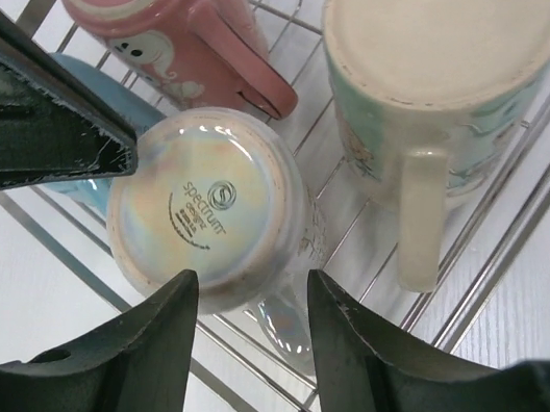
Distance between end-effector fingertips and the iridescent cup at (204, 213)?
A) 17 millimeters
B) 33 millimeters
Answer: B) 33 millimeters
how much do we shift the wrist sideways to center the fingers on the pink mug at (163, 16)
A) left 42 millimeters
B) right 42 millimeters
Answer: A) left 42 millimeters
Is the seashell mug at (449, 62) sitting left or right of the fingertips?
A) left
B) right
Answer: B) right
